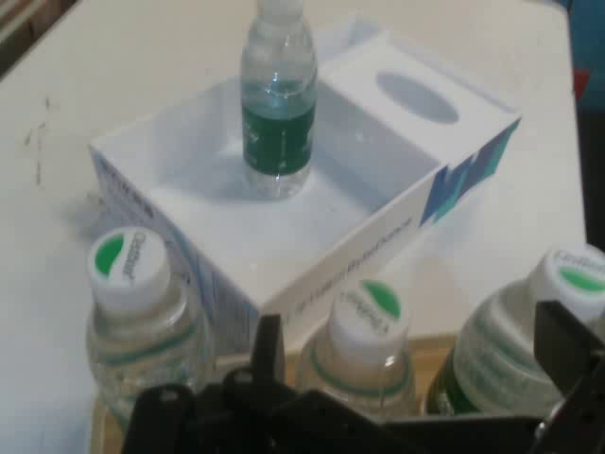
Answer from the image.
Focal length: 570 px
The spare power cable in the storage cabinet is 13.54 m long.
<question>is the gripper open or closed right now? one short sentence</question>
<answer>The gripper is open.</answer>
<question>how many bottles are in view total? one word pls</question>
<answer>Four</answer>
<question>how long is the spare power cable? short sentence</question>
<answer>The spare power cable is 13.54 m long.</answer>
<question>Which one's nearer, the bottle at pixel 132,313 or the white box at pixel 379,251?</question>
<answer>The bottle</answer>
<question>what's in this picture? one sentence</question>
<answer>Clear plastic bottles with green and white caps sit near the black gripper fingers, with another bottle standing in a white box on a pale table behind them.</answer>
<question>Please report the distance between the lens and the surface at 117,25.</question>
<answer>0.67 m</answer>
